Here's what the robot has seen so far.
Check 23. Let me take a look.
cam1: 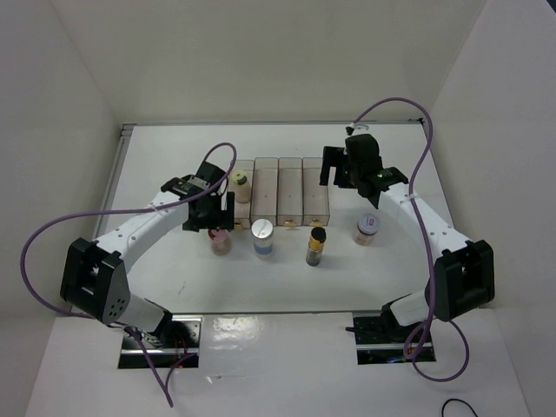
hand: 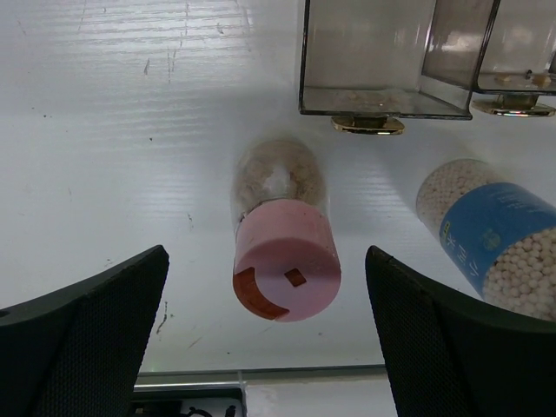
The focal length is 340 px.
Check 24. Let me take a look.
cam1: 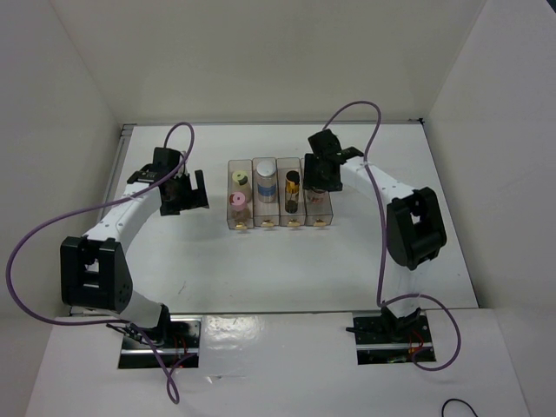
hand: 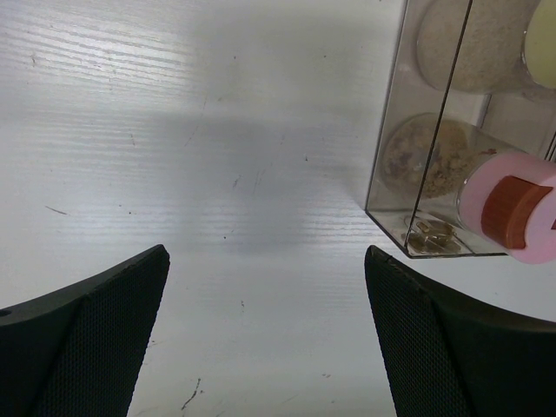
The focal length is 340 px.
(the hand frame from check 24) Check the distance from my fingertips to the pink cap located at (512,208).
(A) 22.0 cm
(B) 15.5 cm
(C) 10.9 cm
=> (C)
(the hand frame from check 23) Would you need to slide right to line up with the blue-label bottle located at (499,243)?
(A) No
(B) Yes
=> (B)
